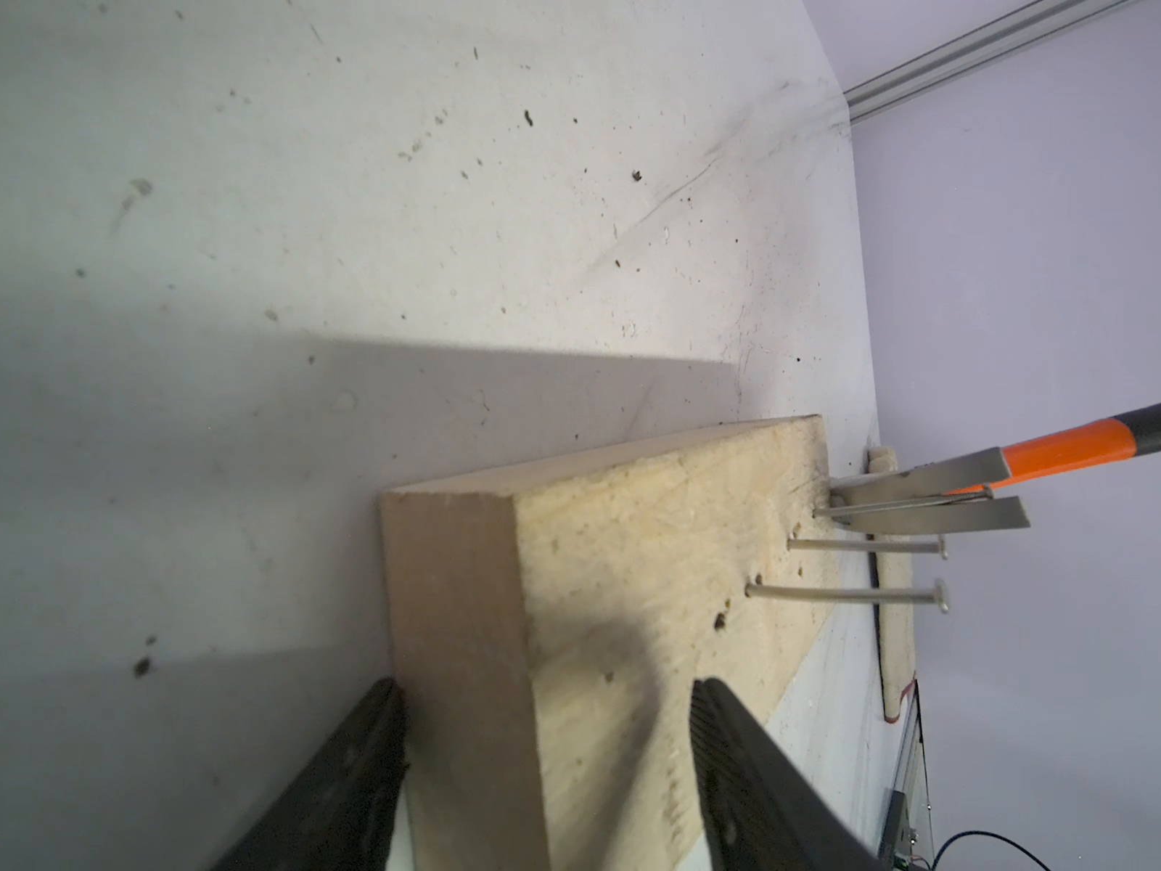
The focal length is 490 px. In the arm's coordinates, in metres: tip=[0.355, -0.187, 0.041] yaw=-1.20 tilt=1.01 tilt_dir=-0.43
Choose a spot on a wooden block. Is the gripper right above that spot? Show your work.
Wooden block: pixel (568, 570)
Where the gripper would land: (555, 706)
Offset right in the image ≈ -0.012 m (measured in the arm's xy plane; from this camera angle, the point appears right of the landing spot)
Offset up in the image ≈ 0.026 m
Image right, in the arm's axes = (cos(yaw), sin(yaw)) = (cos(-1.20), sin(-1.20)) = (0.362, -0.932)
Image up, in the arm's axes = (-sin(yaw), cos(yaw)) = (0.932, 0.362)
Move = offset right * image right + offset up * image up = -0.012 * (0.362, -0.932) + 0.026 * (0.932, 0.362) = (0.020, 0.021) m
Goal = tip + move = (0.355, -0.187) + (0.020, 0.021) = (0.375, -0.166) m
Distance to move = sqrt(0.020^2 + 0.021^2) = 0.029 m
Lined up (within 0.02 m)? 0.029 >= 0.02, so no
